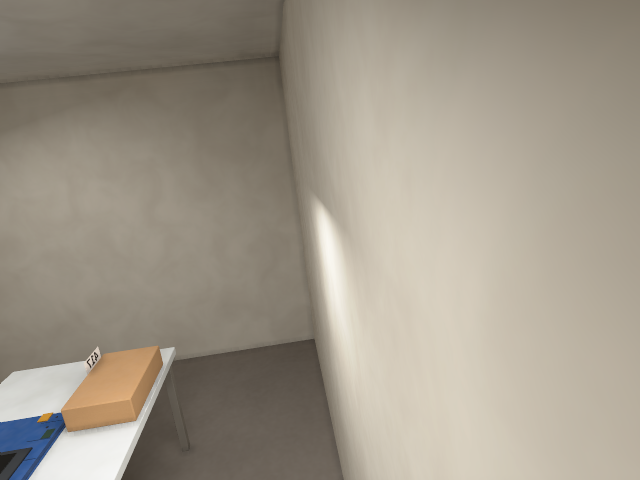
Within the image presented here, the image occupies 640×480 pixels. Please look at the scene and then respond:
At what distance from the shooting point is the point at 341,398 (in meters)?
1.73

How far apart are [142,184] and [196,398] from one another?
6.047ft

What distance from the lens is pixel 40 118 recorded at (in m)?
3.19

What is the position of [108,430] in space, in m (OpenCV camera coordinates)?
(-0.994, 0.896, 1.877)

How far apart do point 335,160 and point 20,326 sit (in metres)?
3.92

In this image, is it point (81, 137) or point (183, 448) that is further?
point (81, 137)

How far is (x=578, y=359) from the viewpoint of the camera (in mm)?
209

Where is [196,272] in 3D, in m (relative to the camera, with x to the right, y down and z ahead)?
(-1.132, 0.298, 3.661)

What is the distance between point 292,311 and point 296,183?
131.0 centimetres

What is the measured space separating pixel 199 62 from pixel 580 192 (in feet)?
11.36

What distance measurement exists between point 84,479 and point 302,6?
76.24 inches

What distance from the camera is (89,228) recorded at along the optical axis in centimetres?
345.3

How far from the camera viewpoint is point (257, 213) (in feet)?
11.77

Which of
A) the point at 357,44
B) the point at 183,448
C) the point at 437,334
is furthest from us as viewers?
the point at 183,448

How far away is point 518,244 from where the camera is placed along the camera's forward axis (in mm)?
248

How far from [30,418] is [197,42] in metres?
2.32

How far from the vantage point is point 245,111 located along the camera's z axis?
3358 mm

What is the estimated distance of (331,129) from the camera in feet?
3.14

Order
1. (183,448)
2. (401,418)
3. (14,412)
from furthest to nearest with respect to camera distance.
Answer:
(183,448) → (14,412) → (401,418)

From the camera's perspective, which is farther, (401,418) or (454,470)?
(401,418)

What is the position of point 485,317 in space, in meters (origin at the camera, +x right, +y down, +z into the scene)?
(0.126, 0.059, 0.305)

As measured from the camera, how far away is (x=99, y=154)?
331.1cm
